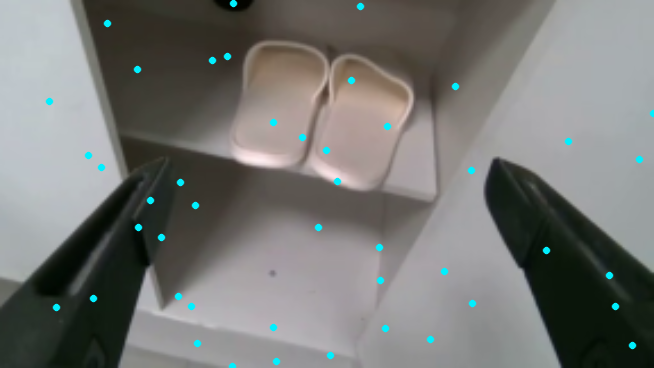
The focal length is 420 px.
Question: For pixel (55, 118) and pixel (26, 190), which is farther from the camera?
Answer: pixel (26, 190)

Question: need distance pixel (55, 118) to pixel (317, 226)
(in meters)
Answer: 0.401 m

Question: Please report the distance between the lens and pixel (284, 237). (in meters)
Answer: 0.593 m

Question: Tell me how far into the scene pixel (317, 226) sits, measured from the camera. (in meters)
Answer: 0.610 m

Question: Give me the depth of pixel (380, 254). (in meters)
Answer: 0.593 m

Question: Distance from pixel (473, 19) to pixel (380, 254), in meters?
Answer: 0.322 m

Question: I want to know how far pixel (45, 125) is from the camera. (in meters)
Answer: 0.261 m

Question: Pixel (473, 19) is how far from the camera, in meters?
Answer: 0.408 m

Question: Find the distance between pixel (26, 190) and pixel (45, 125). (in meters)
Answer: 0.082 m

